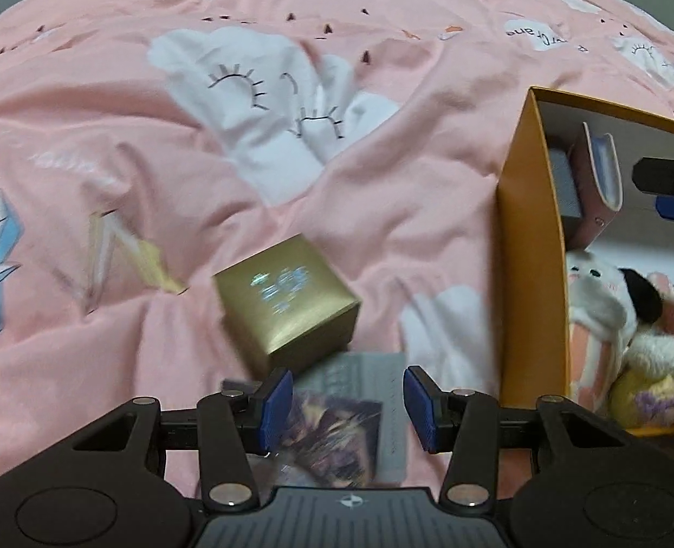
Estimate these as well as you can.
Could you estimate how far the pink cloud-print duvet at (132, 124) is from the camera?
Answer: Maybe 251 mm.
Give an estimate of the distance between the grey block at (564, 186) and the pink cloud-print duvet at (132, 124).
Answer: Best guess: 303 mm.
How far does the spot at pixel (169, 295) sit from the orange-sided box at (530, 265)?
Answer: Straight line: 227 mm.
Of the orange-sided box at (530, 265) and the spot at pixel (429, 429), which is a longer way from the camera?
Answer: That's the orange-sided box at (530, 265).
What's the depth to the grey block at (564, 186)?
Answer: Its depth is about 234 mm.
